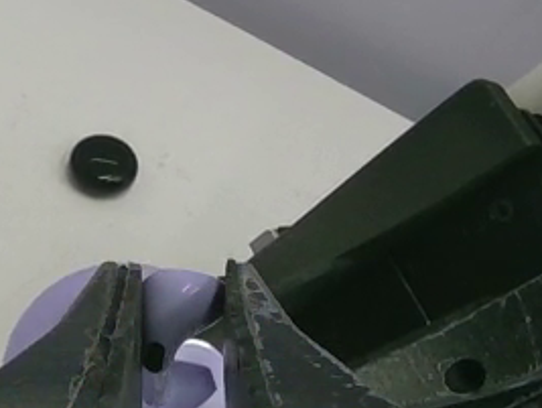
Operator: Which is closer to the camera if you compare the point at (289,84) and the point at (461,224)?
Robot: The point at (461,224)
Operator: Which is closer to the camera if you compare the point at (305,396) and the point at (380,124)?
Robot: The point at (305,396)
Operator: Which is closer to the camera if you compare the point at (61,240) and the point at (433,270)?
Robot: The point at (433,270)
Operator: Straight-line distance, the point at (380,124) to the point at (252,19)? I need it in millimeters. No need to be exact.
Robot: ~161 millimeters
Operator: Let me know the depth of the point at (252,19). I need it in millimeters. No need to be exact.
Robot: ~745 millimeters
